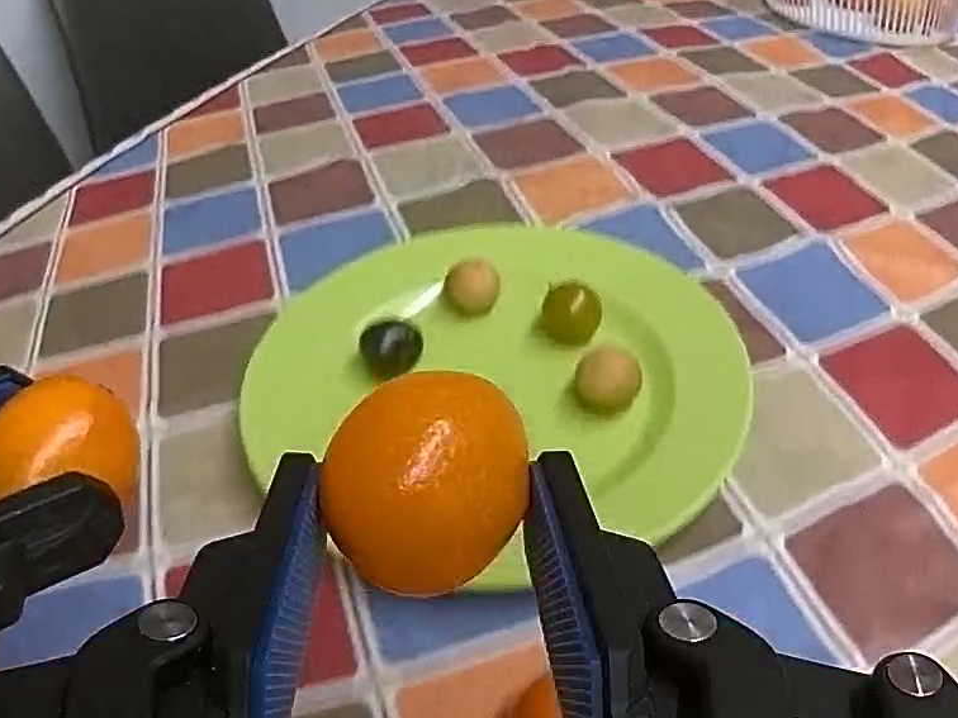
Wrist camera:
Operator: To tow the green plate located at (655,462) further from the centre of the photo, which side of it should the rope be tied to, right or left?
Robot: right
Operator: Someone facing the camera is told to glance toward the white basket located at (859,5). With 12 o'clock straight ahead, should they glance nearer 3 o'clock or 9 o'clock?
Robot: 9 o'clock
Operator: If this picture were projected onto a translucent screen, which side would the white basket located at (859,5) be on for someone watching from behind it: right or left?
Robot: left
